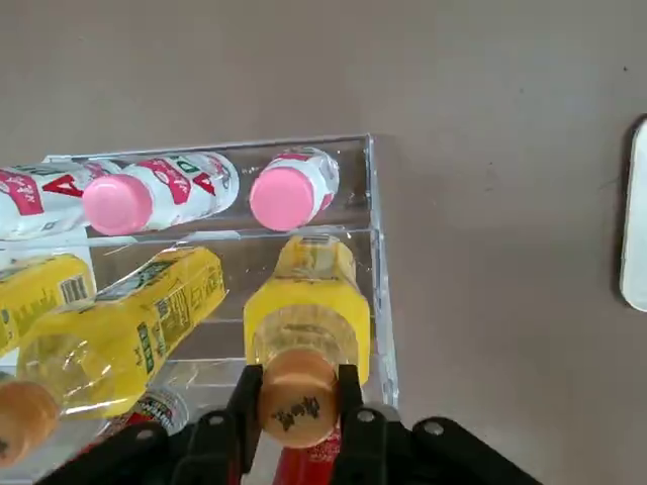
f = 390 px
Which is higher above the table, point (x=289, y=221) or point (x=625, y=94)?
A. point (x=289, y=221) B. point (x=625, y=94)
A
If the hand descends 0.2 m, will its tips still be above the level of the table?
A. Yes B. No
A
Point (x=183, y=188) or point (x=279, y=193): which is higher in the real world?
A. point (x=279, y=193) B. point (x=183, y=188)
A
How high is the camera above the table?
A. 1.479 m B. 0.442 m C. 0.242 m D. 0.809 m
B
